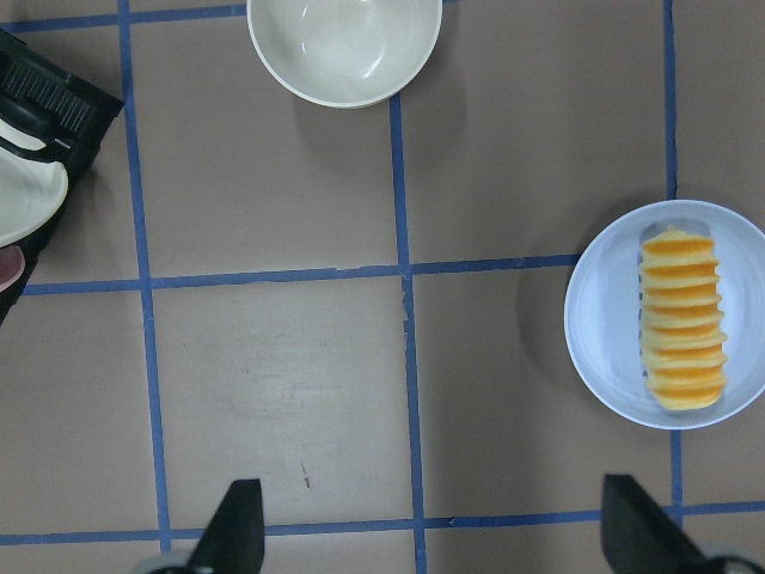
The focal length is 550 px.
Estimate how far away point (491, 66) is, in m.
0.50
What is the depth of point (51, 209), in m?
0.45
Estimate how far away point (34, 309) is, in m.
0.52
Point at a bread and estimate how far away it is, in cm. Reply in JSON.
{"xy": [681, 319], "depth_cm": 45.7}
